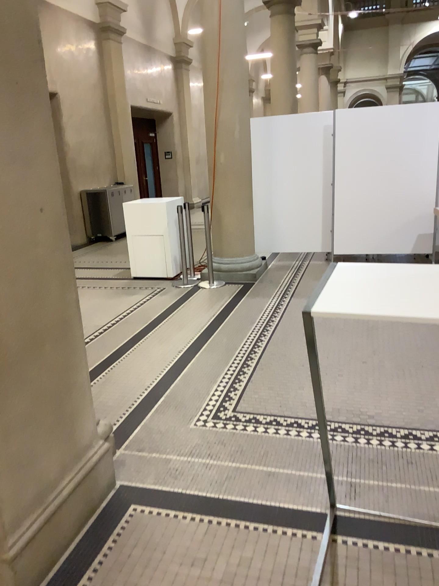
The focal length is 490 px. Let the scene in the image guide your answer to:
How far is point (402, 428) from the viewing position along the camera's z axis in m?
2.68

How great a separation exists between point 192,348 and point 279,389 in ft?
3.25

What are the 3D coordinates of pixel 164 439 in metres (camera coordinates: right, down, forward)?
(-0.30, 0.86, 2.72)

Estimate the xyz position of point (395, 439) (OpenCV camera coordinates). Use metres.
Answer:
(0.94, 0.81, 2.57)

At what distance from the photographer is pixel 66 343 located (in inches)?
78.9

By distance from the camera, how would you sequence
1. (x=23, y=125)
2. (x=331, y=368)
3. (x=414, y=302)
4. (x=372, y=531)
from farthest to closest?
1. (x=331, y=368)
2. (x=372, y=531)
3. (x=23, y=125)
4. (x=414, y=302)

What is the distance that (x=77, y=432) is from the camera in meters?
2.12

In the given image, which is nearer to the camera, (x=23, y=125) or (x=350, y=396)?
(x=23, y=125)

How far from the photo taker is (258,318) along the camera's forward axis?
4.53m

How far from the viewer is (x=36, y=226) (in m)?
1.84

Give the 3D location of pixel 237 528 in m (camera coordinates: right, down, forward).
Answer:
(0.08, 1.01, 2.03)

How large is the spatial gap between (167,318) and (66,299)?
2749 mm

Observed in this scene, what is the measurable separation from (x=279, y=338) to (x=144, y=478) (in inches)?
75.9

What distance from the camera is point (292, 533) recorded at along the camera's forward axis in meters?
1.98

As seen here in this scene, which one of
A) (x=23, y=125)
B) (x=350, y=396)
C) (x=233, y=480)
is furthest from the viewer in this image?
(x=350, y=396)

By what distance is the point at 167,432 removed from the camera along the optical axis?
2.79m

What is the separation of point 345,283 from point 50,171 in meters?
1.19

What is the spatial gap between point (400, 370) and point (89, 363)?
2274mm

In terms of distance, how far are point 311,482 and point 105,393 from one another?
5.09 feet

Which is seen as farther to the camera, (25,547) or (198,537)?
(198,537)

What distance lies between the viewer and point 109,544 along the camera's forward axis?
6.53 feet

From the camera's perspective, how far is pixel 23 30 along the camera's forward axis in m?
1.74

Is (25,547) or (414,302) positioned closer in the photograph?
(414,302)
